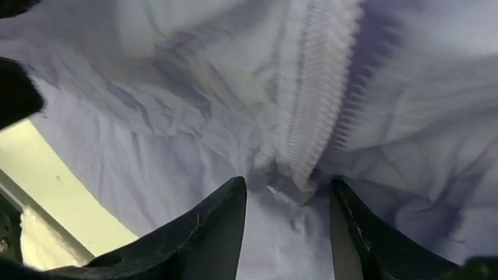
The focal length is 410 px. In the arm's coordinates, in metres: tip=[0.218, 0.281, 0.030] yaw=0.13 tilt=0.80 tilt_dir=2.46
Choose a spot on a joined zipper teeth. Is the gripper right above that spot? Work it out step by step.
Joined zipper teeth: pixel (319, 66)
Where the gripper would land: (286, 187)
Offset right in the image ≈ 0.029 m
Offset up in the image ≈ 0.049 m
Image right, in the arm's axes = (cos(yaw), sin(yaw)) = (cos(0.13), sin(0.13)) = (0.992, 0.130)
Image up, in the arm's axes = (-sin(yaw), cos(yaw)) = (-0.130, 0.992)
Move = offset right × image right + offset up × image up = 0.029 × (0.992, 0.130) + 0.049 × (-0.130, 0.992) = (0.022, 0.052) m
Goal = tip + move = (0.218, 0.281) + (0.022, 0.052) = (0.240, 0.333) m
Length of the move = √(0.022² + 0.052²) = 0.056 m
Lined up (within 0.02 m)? 0.056 ≥ 0.02, so no
